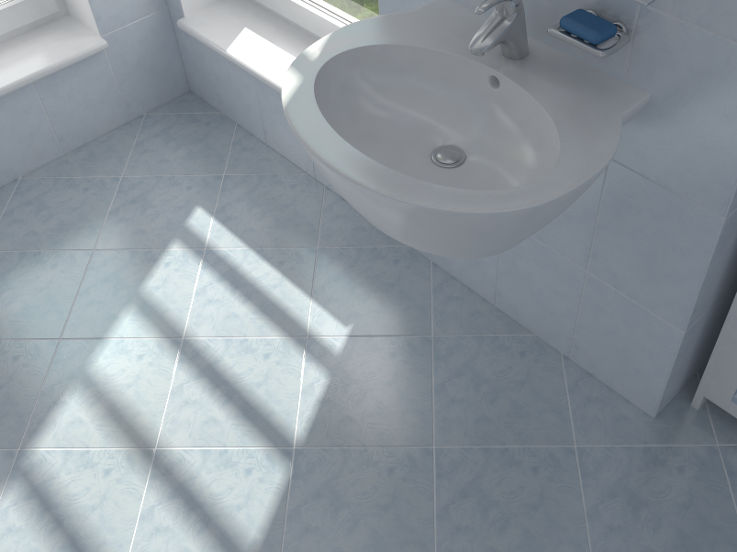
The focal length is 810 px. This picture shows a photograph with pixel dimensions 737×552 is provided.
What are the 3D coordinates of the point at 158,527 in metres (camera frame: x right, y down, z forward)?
(-0.47, 0.56, 1.84)

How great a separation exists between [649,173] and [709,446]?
2.44ft

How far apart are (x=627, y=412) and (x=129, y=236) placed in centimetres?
151

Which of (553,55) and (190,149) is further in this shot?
(190,149)

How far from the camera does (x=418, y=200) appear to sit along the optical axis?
127 centimetres

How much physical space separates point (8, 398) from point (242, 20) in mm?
1356

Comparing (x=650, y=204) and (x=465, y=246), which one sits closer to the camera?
(x=465, y=246)

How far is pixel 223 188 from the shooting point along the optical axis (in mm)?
2603

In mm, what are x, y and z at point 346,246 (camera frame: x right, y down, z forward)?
(-64, -88, 2398)

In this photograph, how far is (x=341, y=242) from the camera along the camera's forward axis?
2409 mm

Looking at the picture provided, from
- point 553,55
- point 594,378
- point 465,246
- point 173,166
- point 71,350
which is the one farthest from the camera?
point 173,166

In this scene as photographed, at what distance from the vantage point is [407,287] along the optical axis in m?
2.27

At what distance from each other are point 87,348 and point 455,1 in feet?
4.30

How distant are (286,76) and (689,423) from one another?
4.07ft

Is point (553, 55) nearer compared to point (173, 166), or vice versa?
point (553, 55)

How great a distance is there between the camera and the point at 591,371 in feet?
6.66

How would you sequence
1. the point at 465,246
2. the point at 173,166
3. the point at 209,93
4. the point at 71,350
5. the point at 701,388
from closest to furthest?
the point at 465,246
the point at 701,388
the point at 71,350
the point at 173,166
the point at 209,93

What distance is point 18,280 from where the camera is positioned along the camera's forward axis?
94.0 inches

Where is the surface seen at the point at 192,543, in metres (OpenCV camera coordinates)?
(-0.39, 0.59, 1.81)

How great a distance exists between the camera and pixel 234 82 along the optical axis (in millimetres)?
2667

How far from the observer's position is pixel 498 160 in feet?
4.96

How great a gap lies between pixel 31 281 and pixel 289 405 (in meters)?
0.90

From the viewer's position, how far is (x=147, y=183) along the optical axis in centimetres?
264
